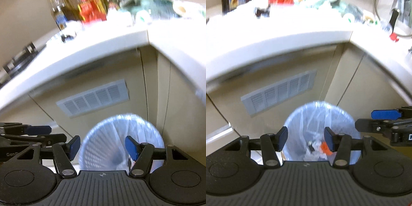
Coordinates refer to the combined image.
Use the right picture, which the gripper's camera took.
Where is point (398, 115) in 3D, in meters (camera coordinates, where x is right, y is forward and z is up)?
(0.146, 0.152, -0.021)

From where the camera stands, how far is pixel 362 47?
26.5cm

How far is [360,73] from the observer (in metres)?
0.338

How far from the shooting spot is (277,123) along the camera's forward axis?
0.429 meters

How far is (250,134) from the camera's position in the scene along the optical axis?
36.8 centimetres

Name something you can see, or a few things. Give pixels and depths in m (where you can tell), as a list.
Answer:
- clear plastic bag (319, 117)
- white desk (278, 43): 0.176 m
- pale blue mesh trash bin (347, 120)
- grey louvred vent (279, 93): 0.318 m

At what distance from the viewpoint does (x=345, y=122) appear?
390 millimetres

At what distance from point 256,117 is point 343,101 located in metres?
0.323

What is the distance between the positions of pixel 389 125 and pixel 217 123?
35.4 cm

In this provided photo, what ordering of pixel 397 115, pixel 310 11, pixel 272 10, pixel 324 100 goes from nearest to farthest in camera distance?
pixel 397 115, pixel 272 10, pixel 310 11, pixel 324 100

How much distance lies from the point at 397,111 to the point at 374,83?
174 mm

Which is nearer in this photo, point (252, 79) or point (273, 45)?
point (273, 45)

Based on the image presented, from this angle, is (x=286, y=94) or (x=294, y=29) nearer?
(x=294, y=29)

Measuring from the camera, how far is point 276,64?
9.33 inches

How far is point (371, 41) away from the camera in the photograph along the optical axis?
0.776ft

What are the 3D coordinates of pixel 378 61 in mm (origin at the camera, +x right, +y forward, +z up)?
(181, 256, 105)

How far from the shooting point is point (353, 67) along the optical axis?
0.348m

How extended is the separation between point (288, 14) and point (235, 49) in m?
0.214
